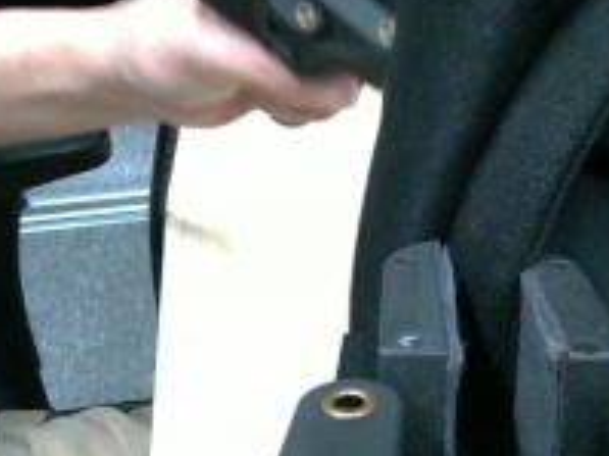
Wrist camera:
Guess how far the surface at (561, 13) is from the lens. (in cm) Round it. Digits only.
9
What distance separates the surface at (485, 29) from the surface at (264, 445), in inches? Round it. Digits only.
11
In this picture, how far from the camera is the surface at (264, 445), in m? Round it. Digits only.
0.32
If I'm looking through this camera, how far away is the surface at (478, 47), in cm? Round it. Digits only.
9
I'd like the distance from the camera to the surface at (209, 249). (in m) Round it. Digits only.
0.41
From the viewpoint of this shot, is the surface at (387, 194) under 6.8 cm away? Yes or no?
no
